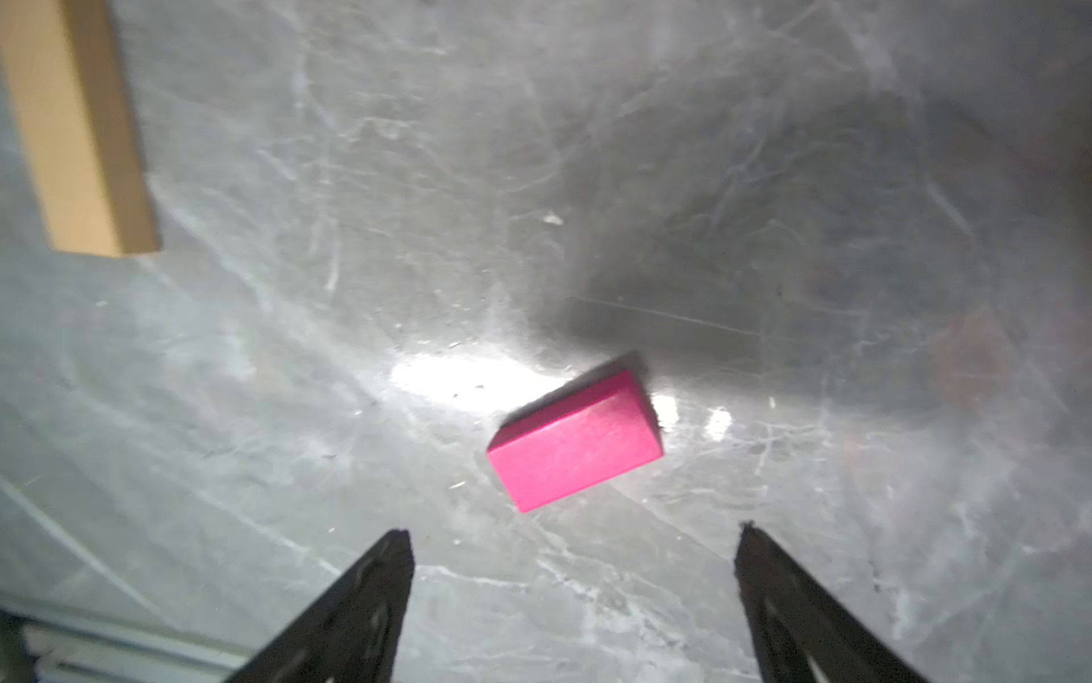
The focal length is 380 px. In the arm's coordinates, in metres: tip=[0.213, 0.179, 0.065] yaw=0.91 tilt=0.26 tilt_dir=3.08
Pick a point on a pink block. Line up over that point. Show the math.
Pink block: at (589, 437)
Going straight down, the gripper lands at: (578, 451)
Offset right in the image: about 0.003 m
Offset up in the image: about 0.006 m
Image right, in the arm's axes = (cos(yaw), sin(yaw)) = (cos(0.91), sin(0.91)) = (0.614, 0.790)
Image up, in the arm's axes = (-sin(yaw), cos(yaw)) = (-0.790, 0.614)
Move = offset right * image right + offset up * image up = 0.003 * (0.614, 0.790) + 0.006 * (-0.790, 0.614) = (-0.003, 0.006) m
Target = tip + move = (0.213, 0.179) + (-0.003, 0.006) = (0.210, 0.185) m
Distance to move = sqrt((-0.003)^2 + 0.006^2) = 0.007 m
Lined up before moving (within 0.02 m)? 0.007 < 0.02, so yes
